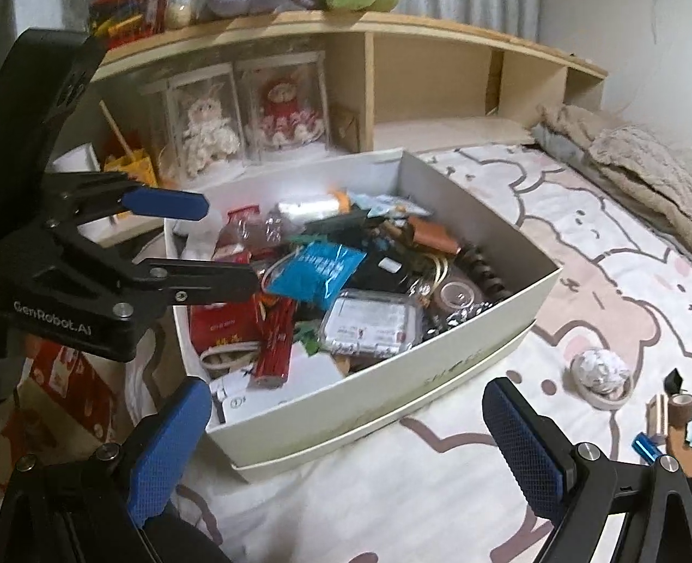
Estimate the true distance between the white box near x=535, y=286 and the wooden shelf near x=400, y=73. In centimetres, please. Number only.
78.5

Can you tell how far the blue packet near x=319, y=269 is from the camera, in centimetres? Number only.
27.8

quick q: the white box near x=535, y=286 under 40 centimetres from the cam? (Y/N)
Y

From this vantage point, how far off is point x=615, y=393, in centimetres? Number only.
27.4

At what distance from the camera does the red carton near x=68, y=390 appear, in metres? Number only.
0.353

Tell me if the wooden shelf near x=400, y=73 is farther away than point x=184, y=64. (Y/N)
Y

